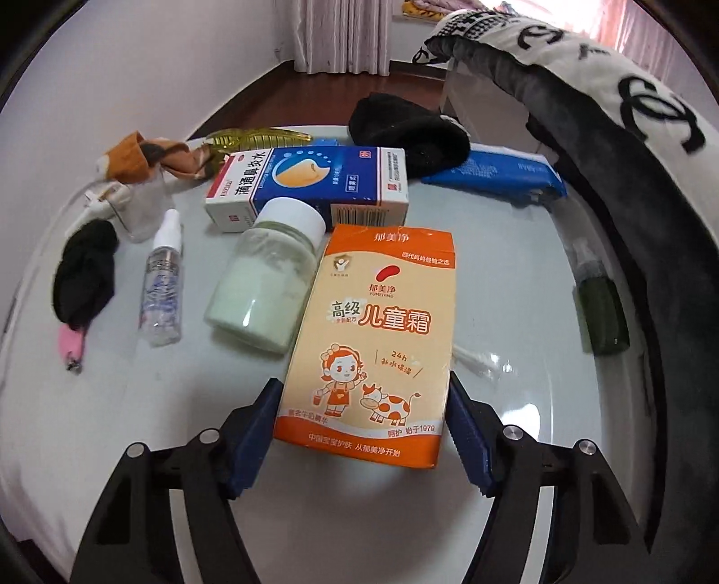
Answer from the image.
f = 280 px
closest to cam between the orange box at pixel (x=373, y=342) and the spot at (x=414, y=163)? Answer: the orange box at pixel (x=373, y=342)
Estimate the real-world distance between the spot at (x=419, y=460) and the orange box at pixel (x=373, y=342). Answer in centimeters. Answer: 5 cm
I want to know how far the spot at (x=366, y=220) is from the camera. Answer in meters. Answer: 0.14 m
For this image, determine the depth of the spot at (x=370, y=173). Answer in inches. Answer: 5 in
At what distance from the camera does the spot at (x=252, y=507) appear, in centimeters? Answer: 9 cm
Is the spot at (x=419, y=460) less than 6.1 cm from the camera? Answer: nope
